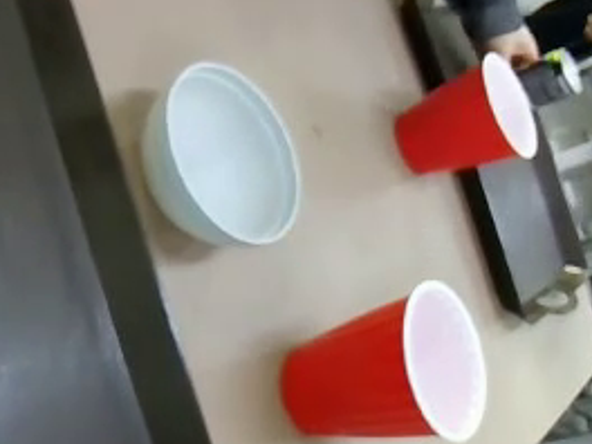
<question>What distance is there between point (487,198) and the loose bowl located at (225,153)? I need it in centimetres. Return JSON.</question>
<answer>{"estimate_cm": 39.7}</answer>
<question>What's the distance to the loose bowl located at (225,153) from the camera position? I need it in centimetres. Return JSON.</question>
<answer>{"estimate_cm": 51.8}</answer>
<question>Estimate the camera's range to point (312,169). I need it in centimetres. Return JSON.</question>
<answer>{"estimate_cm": 64.0}</answer>
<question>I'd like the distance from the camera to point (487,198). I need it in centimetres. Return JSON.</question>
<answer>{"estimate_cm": 83.1}</answer>
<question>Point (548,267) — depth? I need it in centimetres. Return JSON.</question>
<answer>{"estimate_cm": 94.4}</answer>
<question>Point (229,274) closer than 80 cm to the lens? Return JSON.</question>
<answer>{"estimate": true}</answer>
